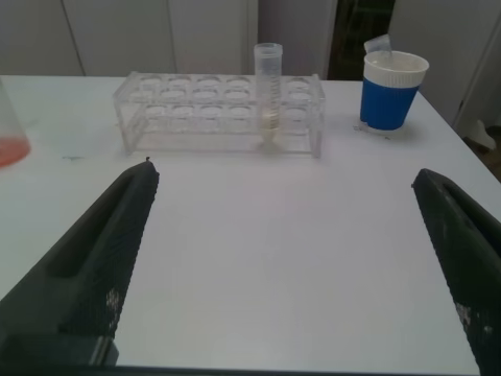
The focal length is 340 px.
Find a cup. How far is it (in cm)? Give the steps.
Position in the image: (396, 69)
Edge pixels: (391, 130), (397, 51)
Size in the image = sqrt((397 - 391)**2 + (130 - 51)**2) = 79 px
True size ~ 10.1 cm
Distance from the camera = focal length * true size / size in the image = 340 * 10.1 / 79 = 43.5 cm
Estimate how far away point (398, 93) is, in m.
0.414
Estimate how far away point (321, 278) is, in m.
0.279
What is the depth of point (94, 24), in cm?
127.9
